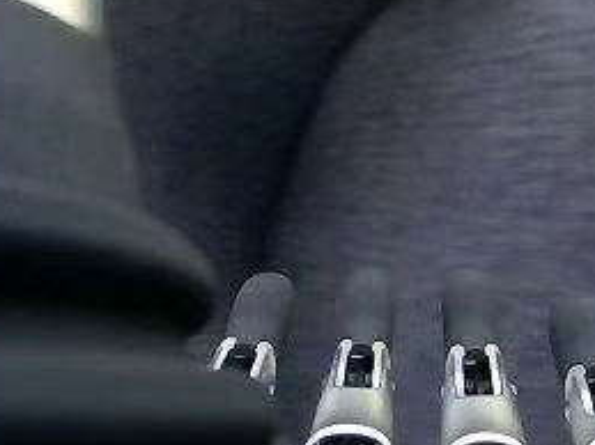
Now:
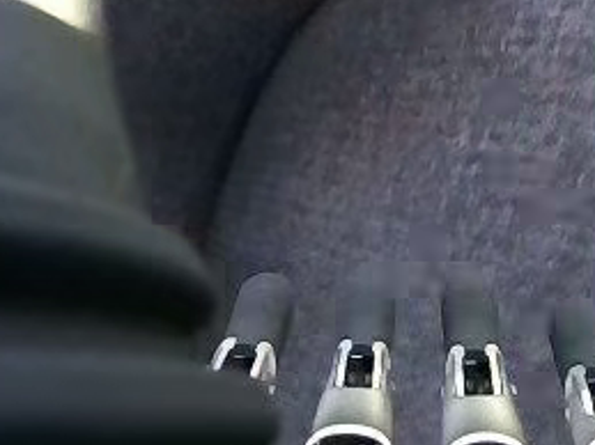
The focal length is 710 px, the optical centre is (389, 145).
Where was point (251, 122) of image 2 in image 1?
[299, 141]
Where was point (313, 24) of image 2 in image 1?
[352, 47]
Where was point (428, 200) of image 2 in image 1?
[463, 187]
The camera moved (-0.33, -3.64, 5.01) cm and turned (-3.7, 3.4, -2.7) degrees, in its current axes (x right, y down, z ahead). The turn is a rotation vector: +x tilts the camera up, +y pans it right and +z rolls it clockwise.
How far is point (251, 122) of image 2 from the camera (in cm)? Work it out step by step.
In image 1: (299, 141)
Lens distortion: small
Without the rotation = (299, 141) rotated by (3.7, -3.4, 2.7) degrees = (257, 90)
Parallax in y = 90 − 122 = -32 px
Pixels from centre = 90 − 145 = -55 px
Depth = (focal length × move down − pixels from centre × move ahead) ÷ parallax = (710 × (-3.64) − (-55) × 5.01) ÷ (-32) = (-2584.4 − (-275.55)) ÷ (-32) = -2308.85 ÷ (-32) = 72.2 cm
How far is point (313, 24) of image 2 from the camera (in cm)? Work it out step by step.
In image 1: (352, 47)
Lens distortion: small
Without the rotation = (352, 47) rotated by (3.7, -3.4, 2.7) degrees = (315, -3)
Parallax in y = -3 − 24 = -27 px
Pixels from centre = -3 − 145 = -148 px
Depth = (focal length × move down − pixels from centre × move ahead) ÷ parallax = (710 × (-3.64) − (-148) × 5.01) ÷ (-27) = (-2584.4 − (-741.48)) ÷ (-27) = -1842.92 ÷ (-27) = 68.3 cm
